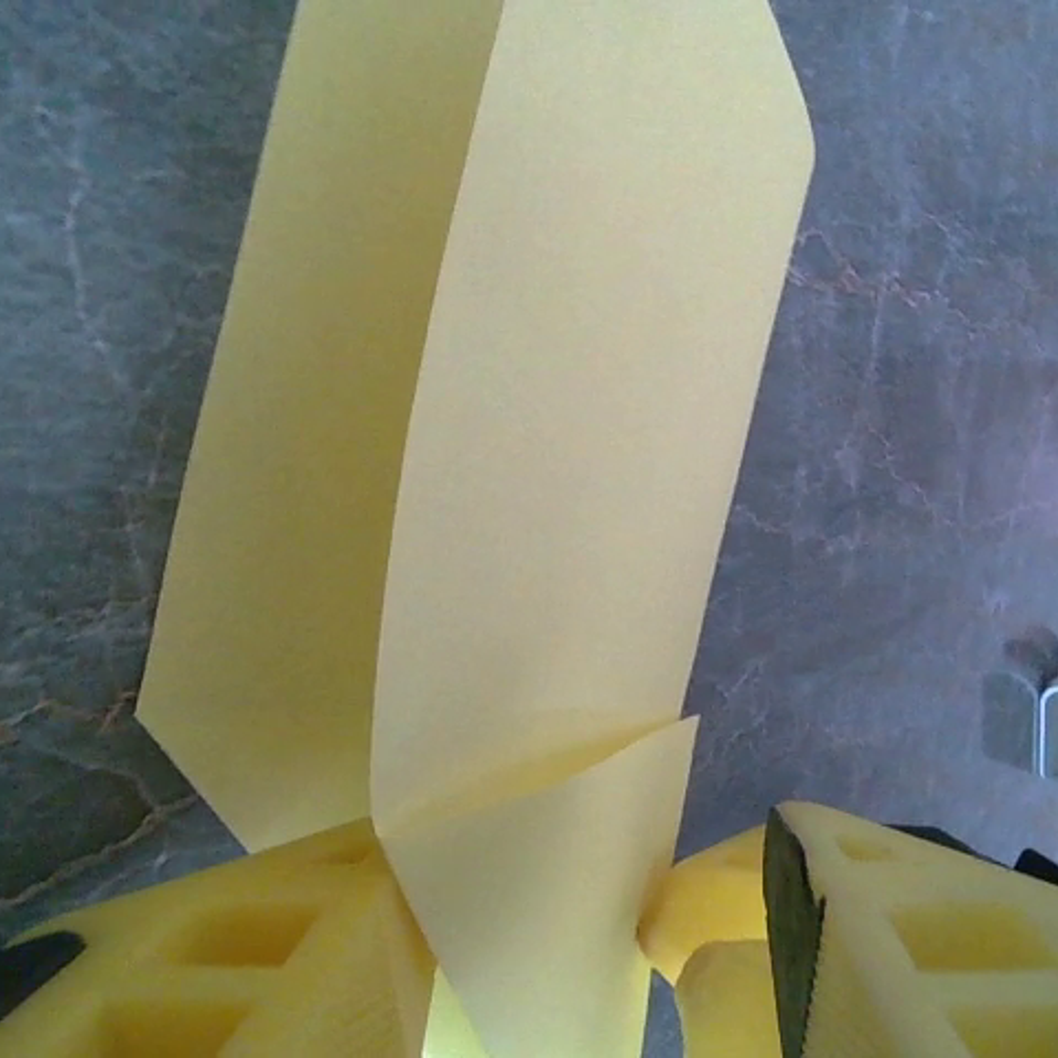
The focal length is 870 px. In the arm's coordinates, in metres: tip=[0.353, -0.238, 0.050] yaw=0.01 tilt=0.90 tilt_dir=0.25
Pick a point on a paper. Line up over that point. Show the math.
Paper: at (527, 203)
Spot straight below the gripper: (516, 807)
Gap right in the picture ≈ 0.013 m
Gap up in the picture ≈ 0.069 m
Picture right, in the arm's axes = (cos(yaw), sin(yaw)) = (cos(0.01), sin(0.01)) = (1.000, 0.010)
Picture up, in the arm's axes = (-sin(yaw), cos(yaw)) = (-0.010, 1.000)
Move = gap right × picture right + gap up × picture up = 0.013 × (1.000, 0.010) + 0.069 × (-0.010, 1.000) = (0.012, 0.069) m
Goal = tip + move = (0.353, -0.238) + (0.012, 0.069) = (0.365, -0.169) m
Length of the move = √(0.012² + 0.069²) = 0.070 m
Already lined up (within 0.02 m)? 0.070 ≥ 0.02, so no
